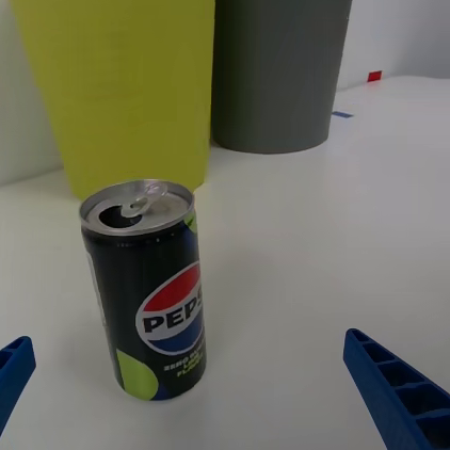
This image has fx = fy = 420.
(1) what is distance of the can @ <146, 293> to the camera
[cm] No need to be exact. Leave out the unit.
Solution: 18
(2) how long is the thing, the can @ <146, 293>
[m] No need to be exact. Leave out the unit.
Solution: 0.11
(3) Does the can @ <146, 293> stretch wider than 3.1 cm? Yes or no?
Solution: yes
